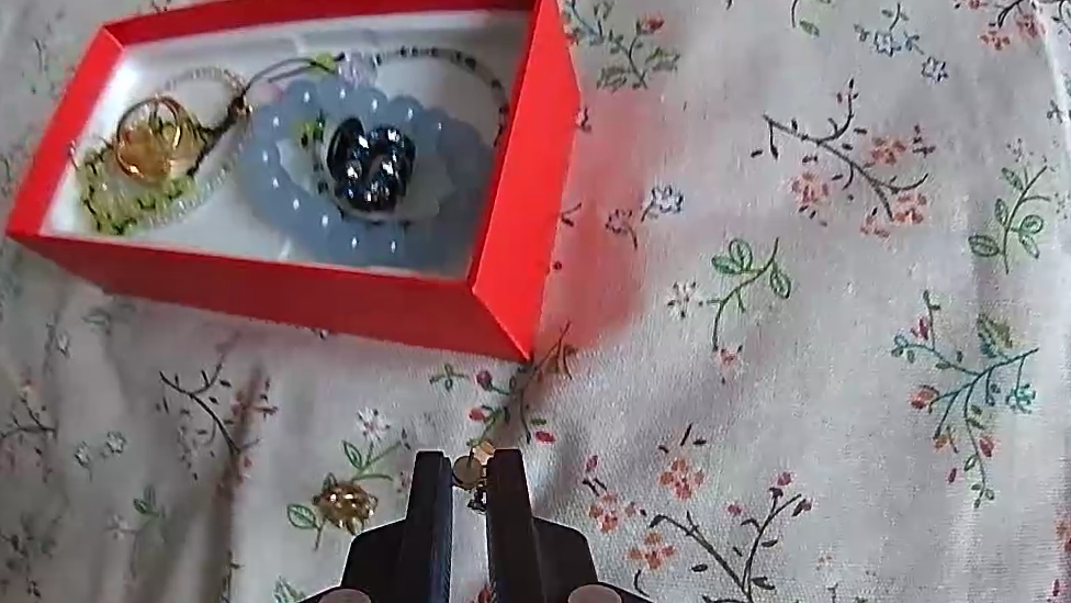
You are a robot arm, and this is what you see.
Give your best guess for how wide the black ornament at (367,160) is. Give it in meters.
0.023
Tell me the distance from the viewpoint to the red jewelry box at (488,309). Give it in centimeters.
14.7
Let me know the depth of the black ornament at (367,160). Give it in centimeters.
17.2
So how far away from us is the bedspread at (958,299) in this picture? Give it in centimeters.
14.9
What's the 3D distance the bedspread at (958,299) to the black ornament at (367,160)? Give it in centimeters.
16.5
